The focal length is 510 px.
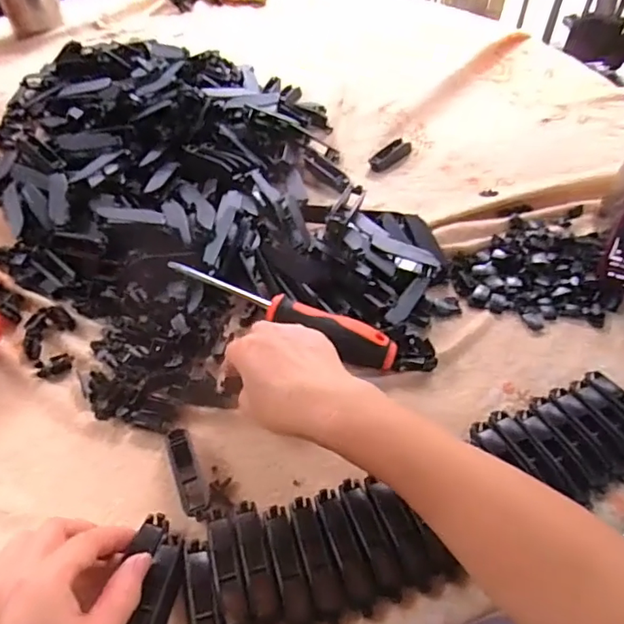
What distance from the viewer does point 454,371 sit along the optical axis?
16.47 inches

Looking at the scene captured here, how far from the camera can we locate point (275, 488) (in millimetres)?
356

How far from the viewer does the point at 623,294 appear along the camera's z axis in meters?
0.459

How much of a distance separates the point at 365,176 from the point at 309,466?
349 mm

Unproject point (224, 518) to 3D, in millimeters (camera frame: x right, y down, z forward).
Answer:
(-58, 136, 332)

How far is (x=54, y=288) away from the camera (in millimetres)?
461

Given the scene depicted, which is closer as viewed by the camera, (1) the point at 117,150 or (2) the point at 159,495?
(2) the point at 159,495

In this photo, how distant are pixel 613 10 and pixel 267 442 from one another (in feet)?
5.964

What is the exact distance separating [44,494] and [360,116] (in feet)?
1.784

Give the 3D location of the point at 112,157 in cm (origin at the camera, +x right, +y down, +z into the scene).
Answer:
(-20.8, -16.0, 52.7)

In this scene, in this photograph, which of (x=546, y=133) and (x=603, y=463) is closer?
(x=603, y=463)

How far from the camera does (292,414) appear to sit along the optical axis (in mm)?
304

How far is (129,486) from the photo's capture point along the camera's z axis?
35.7cm

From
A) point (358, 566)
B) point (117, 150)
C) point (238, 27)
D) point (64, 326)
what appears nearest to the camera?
point (358, 566)

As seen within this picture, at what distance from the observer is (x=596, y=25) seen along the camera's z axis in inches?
60.49

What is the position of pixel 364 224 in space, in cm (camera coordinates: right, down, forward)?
(4.9, -8.3, 48.0)

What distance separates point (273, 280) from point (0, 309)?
24.1cm

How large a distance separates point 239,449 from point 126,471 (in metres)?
0.081

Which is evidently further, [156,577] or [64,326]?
[64,326]

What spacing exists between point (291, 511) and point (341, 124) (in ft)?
1.590

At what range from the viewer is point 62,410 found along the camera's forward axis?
390 millimetres

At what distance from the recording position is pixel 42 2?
792 mm

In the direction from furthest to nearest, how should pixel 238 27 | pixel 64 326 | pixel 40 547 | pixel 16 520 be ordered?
pixel 238 27 → pixel 64 326 → pixel 16 520 → pixel 40 547
